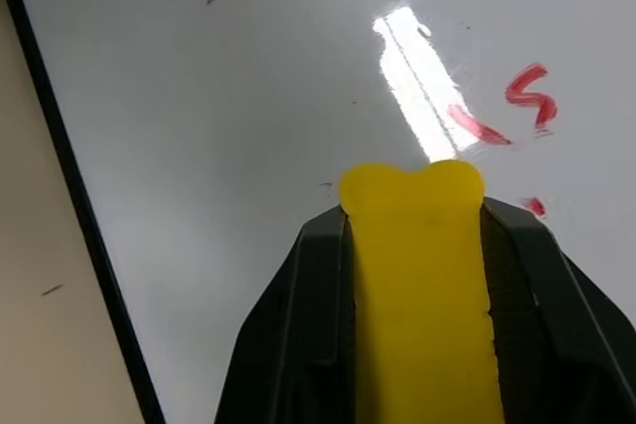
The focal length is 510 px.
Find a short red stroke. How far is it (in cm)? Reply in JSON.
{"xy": [460, 115], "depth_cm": 12.5}
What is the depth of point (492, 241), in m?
0.085
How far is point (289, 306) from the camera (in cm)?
6.8
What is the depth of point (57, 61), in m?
0.140
